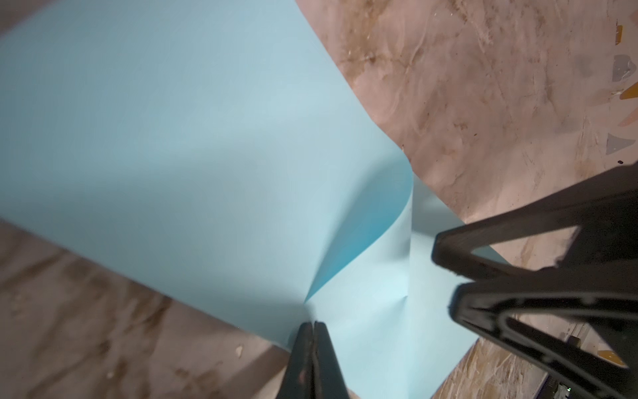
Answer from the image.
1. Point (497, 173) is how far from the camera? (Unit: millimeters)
around 175 mm
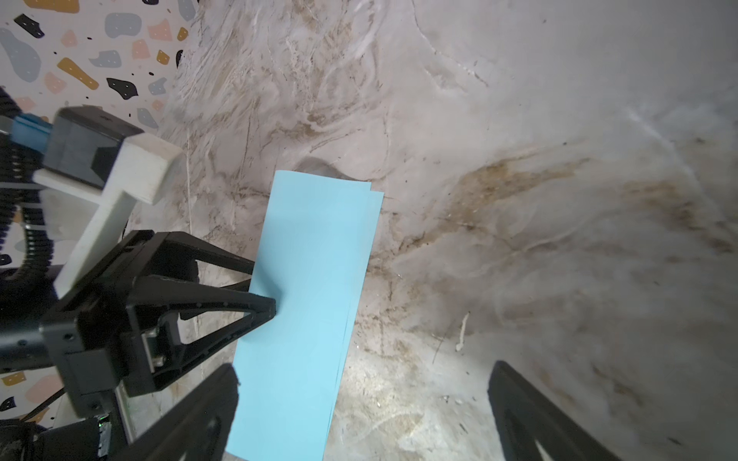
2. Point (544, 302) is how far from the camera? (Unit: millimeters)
around 115 mm
